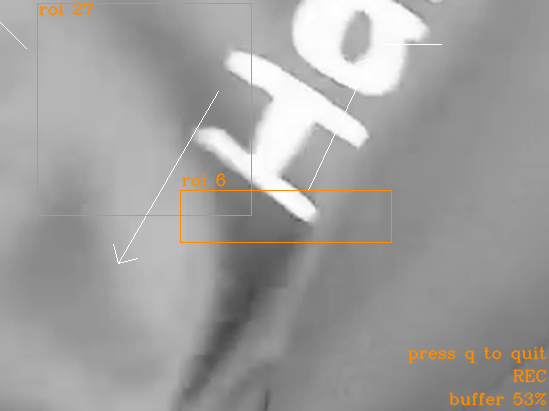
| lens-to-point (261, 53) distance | 14.8 cm |
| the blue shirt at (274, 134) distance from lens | 15.1 cm |
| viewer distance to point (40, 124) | 15.3 cm |
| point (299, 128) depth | 15.0 cm |
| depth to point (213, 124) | 15.1 cm |
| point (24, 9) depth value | 14.9 cm |
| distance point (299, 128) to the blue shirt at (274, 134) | 0.4 cm |
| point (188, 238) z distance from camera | 15.4 cm |
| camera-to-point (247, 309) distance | 15.8 cm |
